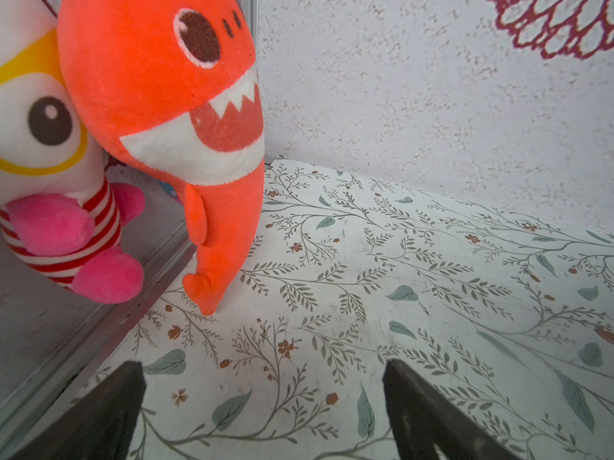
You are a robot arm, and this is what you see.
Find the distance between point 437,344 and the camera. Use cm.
It's roughly 23.2 cm from the lens.

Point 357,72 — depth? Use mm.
394 mm from the camera.

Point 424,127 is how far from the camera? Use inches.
Somewhere near 16.1 in.

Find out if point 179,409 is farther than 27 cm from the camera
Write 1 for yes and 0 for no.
0

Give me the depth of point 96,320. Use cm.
I'd say 21.0 cm.

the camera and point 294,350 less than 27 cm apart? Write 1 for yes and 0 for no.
1

